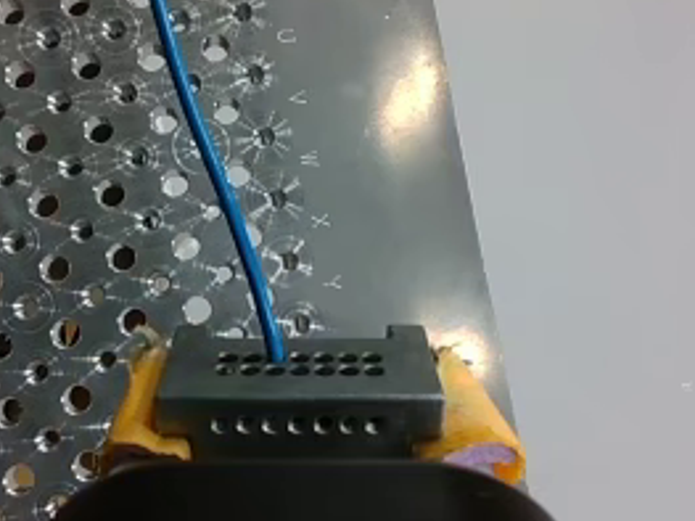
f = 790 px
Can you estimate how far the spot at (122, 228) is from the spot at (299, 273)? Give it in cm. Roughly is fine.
6 cm
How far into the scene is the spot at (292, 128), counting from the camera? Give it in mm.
250 mm
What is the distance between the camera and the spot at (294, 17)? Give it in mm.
254 mm
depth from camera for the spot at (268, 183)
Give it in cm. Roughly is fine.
25 cm
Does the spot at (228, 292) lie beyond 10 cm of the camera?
Yes
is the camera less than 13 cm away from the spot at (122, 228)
No
